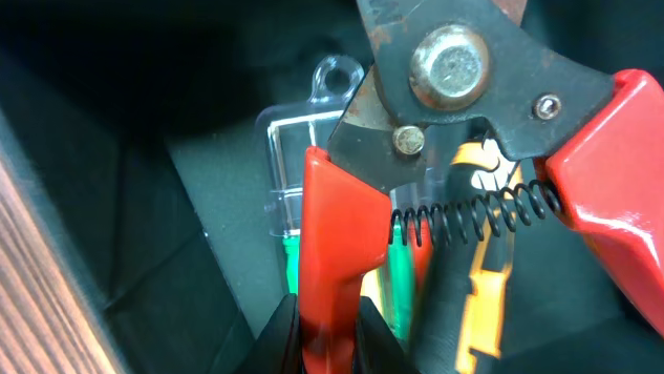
Prompt: Order the surface at 185,275 and the surface at 549,110 by distance to the camera: which is closest?
Response: The surface at 549,110.

Prompt: Depth-wise, how much farther is the surface at 165,138 than the surface at 403,151?
Response: 8.7 cm.

Prompt: what depth is the surface at 390,160 at
Response: 6.7 cm.

Prompt: how far away is the surface at 622,82 from the camera in this shot
Response: 5.9 cm.

Prompt: Give me the range from the camera to the surface at 325,310.
Response: 7.4 cm.

Prompt: Tell me the distance between the surface at 403,151 and the surface at 325,310.
Response: 3.8 cm.

